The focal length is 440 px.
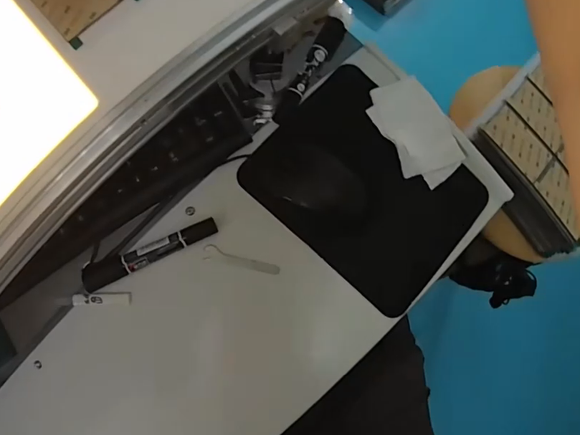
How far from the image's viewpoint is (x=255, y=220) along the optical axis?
16.53 inches

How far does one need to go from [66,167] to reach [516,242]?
0.509m

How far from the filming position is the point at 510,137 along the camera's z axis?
0.460m

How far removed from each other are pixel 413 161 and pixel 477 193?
8.3cm

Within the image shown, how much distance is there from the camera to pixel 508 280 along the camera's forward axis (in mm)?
780

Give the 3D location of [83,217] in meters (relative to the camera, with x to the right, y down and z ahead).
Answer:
(-0.195, -0.002, 0.386)

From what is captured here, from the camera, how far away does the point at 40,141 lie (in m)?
0.261

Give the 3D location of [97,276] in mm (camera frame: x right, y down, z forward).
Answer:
(-184, 54, 391)

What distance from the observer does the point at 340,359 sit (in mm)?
407

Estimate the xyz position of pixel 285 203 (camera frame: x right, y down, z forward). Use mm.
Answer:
(-4, -14, 424)

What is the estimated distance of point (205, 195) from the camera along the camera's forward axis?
1.384ft

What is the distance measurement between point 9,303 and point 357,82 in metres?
0.435

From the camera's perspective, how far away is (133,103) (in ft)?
0.907

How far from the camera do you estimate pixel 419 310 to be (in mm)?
943

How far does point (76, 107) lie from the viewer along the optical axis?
267mm
